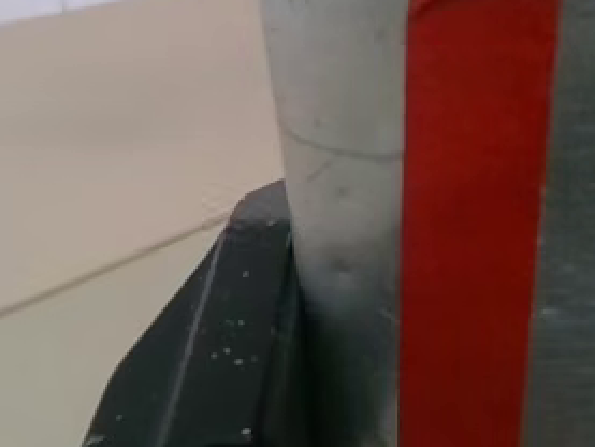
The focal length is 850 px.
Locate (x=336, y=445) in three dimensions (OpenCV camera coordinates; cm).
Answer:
(0.4, 1.9, 7.6)

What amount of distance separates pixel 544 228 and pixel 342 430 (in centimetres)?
2.7

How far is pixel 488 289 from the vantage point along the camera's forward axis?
0.060 m

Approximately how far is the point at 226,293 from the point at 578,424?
0.030 meters

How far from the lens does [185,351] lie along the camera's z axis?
0.219 ft

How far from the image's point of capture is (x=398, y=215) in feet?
0.199

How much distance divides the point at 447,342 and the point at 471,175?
0.013 m

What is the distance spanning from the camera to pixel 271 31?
65mm

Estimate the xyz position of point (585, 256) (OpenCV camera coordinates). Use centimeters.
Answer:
(2.0, 0.2, 5.8)

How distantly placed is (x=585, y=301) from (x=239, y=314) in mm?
27

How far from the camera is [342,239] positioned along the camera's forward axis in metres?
0.065

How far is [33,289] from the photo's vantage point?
0.311 m

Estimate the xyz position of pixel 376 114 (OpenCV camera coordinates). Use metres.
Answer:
(0.006, -0.008, 0.059)

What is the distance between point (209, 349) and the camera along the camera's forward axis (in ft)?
0.218

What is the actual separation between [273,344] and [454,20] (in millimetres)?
28

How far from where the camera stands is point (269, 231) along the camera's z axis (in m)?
0.078

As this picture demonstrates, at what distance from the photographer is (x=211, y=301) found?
0.071 metres
